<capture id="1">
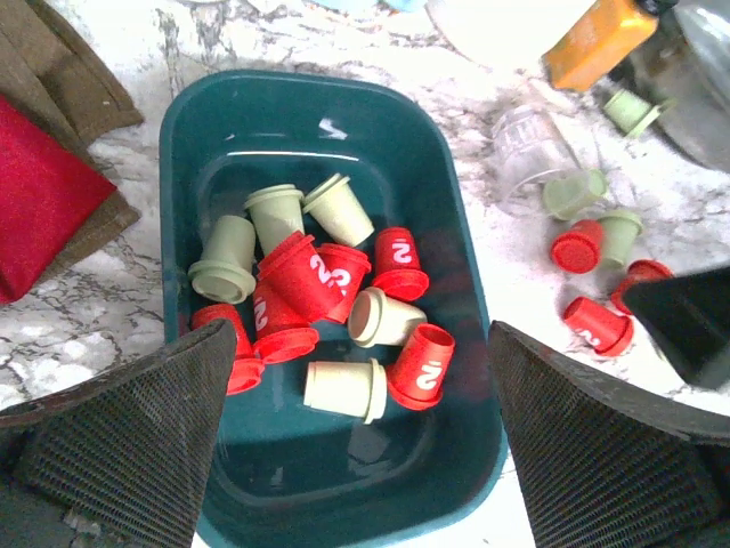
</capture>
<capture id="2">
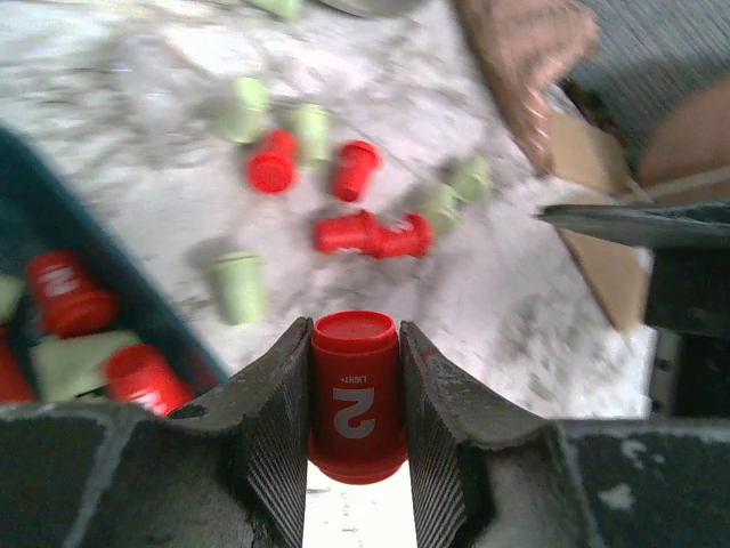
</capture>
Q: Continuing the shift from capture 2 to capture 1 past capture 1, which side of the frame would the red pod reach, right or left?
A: right
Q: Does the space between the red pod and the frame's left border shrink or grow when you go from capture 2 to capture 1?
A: grow
